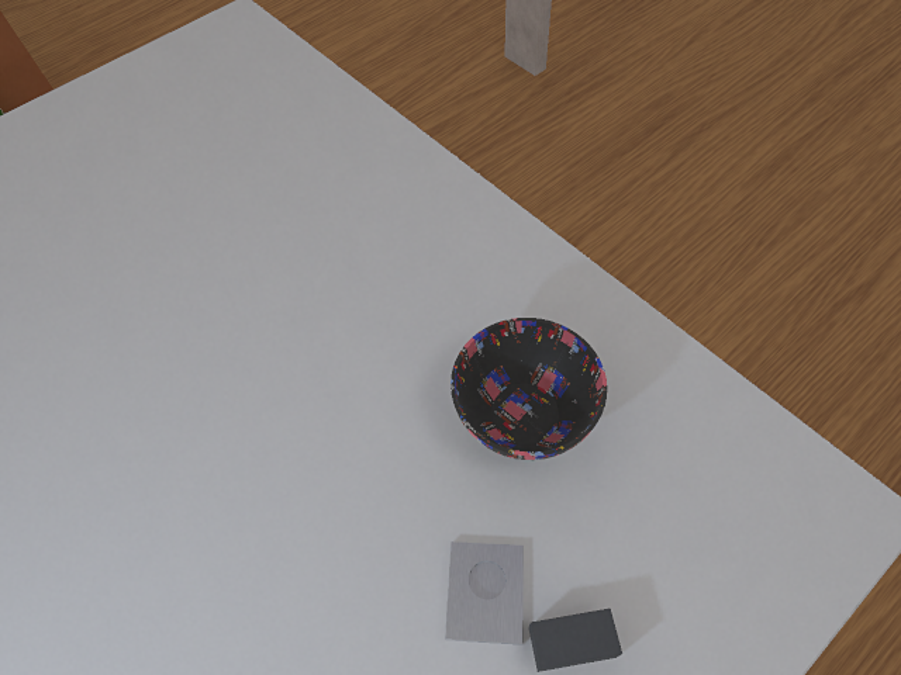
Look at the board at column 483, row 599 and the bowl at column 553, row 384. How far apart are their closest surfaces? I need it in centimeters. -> 7
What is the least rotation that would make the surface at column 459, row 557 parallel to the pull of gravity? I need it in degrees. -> 90
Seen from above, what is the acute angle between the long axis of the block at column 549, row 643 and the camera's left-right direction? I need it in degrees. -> 9
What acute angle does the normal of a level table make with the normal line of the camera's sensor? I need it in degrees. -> 32
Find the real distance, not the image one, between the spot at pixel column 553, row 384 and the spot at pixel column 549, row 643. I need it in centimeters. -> 24
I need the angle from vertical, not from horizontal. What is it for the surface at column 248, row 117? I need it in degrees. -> 90
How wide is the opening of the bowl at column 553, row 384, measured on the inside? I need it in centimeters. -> 13
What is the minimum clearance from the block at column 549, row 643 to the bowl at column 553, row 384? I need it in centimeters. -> 12
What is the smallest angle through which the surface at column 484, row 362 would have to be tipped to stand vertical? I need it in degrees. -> 28
